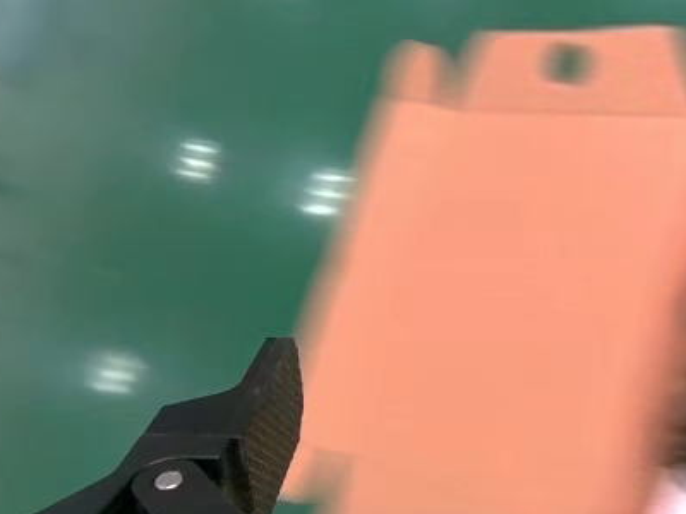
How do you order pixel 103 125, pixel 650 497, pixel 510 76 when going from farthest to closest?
pixel 103 125 → pixel 510 76 → pixel 650 497

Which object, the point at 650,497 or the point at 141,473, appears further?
the point at 650,497

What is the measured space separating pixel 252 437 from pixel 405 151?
0.371 m

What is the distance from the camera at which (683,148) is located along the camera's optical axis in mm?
347

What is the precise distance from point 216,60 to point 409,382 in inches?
16.98

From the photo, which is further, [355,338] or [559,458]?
[355,338]

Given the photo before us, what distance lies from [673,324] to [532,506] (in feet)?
0.372

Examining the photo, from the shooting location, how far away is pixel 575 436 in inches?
13.54

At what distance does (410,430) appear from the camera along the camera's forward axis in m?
0.413

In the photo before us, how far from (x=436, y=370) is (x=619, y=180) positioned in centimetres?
14.3

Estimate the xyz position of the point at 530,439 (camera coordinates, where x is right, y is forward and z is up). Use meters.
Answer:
(0.094, 0.361, -0.092)

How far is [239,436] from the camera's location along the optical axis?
12.5 cm

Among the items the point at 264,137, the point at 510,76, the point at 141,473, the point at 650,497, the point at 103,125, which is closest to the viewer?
the point at 141,473

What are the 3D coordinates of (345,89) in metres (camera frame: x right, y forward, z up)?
(0.005, 0.601, 0.128)

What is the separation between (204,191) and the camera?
69.1 centimetres

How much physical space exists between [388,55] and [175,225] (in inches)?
9.98

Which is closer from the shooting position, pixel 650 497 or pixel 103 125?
pixel 650 497

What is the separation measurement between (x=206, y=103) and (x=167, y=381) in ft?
0.845

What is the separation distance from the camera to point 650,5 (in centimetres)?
42.6

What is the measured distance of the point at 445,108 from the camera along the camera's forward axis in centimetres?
47.1

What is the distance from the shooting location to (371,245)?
1.565 feet

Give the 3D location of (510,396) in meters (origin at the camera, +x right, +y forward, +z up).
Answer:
(0.087, 0.375, -0.073)

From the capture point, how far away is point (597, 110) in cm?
38.9
